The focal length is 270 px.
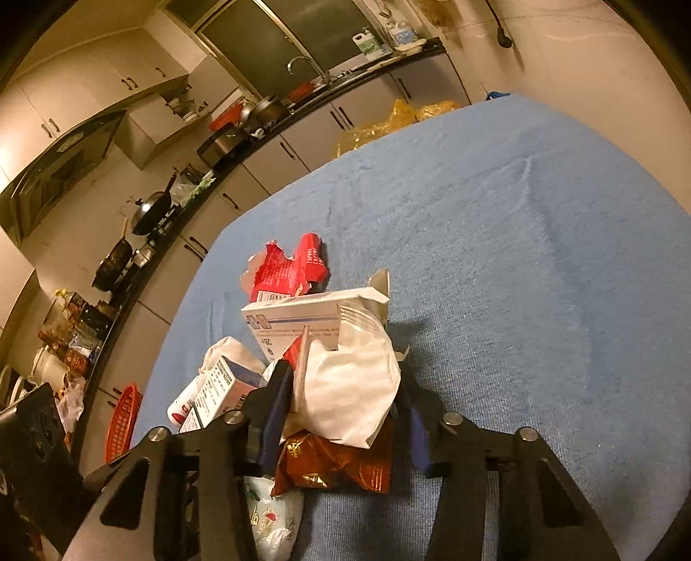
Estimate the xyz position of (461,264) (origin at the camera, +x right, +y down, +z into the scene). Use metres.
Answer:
(0.082, -0.022, 0.164)

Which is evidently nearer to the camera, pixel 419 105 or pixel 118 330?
pixel 118 330

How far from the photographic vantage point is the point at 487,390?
11.1cm

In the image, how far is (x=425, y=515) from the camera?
0.087 m

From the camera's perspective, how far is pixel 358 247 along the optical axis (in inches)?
9.30

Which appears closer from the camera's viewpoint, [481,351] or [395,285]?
[481,351]

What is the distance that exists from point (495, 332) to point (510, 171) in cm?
16.2

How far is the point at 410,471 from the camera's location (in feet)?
0.350

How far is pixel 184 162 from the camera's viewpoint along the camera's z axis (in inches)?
64.50

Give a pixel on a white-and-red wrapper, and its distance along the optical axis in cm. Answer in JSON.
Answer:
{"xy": [350, 389], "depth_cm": 9.8}

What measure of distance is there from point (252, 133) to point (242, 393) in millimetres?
2079

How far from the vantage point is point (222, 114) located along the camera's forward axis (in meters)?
1.604

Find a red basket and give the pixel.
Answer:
[123, 423]

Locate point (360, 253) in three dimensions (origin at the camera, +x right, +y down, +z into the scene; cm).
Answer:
(1.8, -3.9, 23.0)

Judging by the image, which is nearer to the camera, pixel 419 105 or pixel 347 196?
pixel 347 196

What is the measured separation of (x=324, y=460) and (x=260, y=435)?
5.2 centimetres

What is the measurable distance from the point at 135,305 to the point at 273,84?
182.1 centimetres

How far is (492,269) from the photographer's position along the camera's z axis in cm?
14.7

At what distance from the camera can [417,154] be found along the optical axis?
0.952 feet
